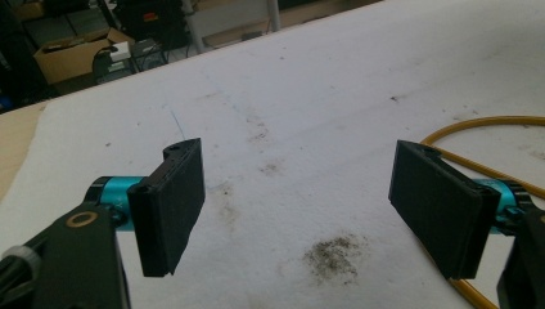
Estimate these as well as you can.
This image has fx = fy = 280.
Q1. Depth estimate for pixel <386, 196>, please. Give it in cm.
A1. roughly 16.7cm

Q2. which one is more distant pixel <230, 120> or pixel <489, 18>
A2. pixel <489, 18>

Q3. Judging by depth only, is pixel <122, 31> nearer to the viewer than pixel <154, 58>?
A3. nope

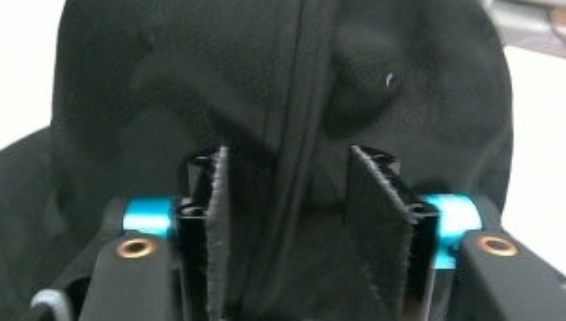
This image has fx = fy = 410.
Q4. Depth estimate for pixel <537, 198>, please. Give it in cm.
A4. roughly 21.2cm

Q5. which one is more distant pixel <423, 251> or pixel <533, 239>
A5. pixel <533, 239>

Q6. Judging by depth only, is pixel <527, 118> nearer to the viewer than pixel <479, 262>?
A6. nope

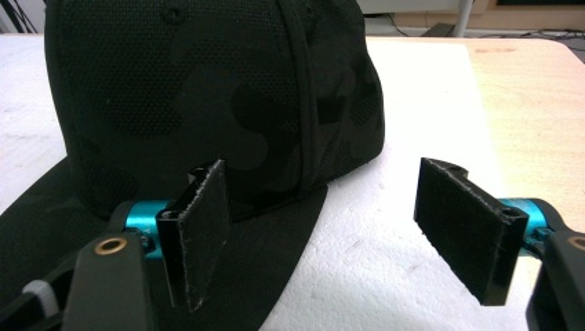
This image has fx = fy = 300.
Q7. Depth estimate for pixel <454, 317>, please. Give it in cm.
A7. roughly 11.8cm

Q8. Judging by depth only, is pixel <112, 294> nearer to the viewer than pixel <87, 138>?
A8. yep

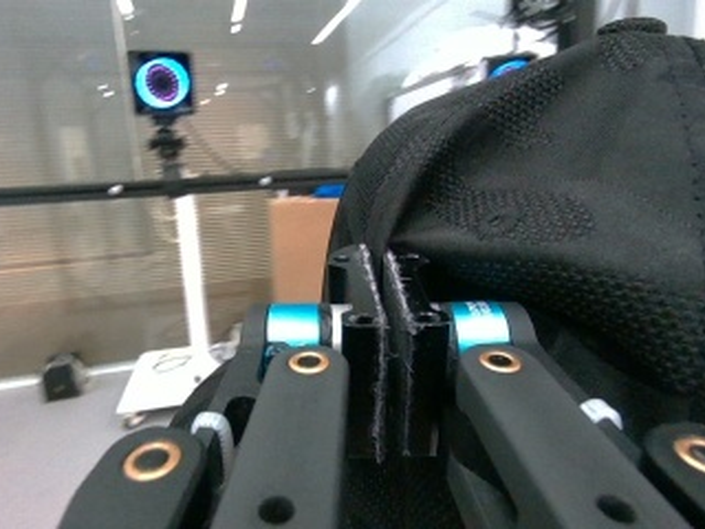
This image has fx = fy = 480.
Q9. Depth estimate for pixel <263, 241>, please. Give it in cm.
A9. roughly 256.5cm

